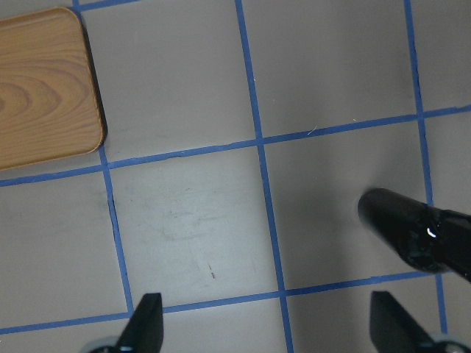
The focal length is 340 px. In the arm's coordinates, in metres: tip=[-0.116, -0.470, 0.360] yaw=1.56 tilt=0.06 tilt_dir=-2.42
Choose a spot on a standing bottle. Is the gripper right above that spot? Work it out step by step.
Standing bottle: at (416, 231)
Going straight down, the gripper lands at: (255, 200)
Error right in the image ≈ 0.166 m
Error up in the image ≈ -0.011 m
Image right, in the arm's axes = (cos(yaw), sin(yaw)) = (cos(1.56), sin(1.56)) = (0.011, 1.000)
Image up, in the arm's axes = (-sin(yaw), cos(yaw)) = (-1.000, 0.011)
Move = error right · image right + error up · image up = 0.166 · (0.011, 1.000) + (-0.011) · (-1.000, 0.011) = (0.013, 0.166) m
New position = tip + move = (-0.116, -0.470) + (0.013, 0.166) = (-0.103, -0.304) m
Distance to move = √(0.013² + 0.166²) = 0.167 m
Lined up (within 0.02 m)? 0.167 ≥ 0.02, so no
